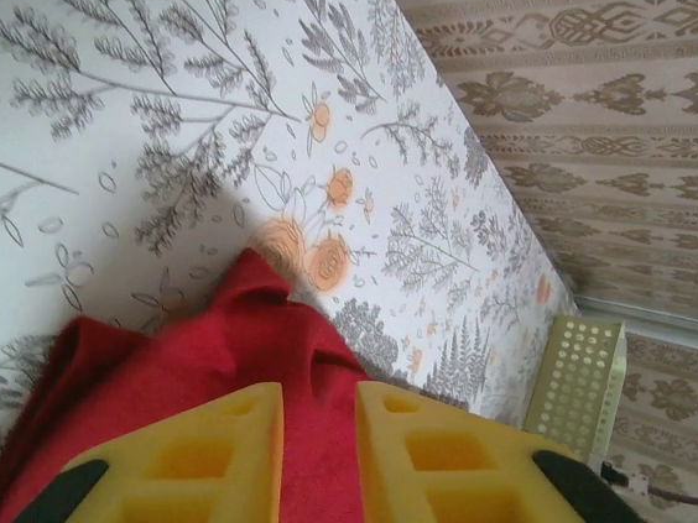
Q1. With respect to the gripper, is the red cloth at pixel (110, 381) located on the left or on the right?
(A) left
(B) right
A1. A

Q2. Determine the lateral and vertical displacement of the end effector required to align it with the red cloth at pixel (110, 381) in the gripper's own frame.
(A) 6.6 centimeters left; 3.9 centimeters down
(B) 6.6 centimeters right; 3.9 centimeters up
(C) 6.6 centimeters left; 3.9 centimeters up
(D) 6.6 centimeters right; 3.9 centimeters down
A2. A

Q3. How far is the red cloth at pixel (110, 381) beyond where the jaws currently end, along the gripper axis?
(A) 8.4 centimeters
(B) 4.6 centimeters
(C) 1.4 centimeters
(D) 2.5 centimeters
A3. B

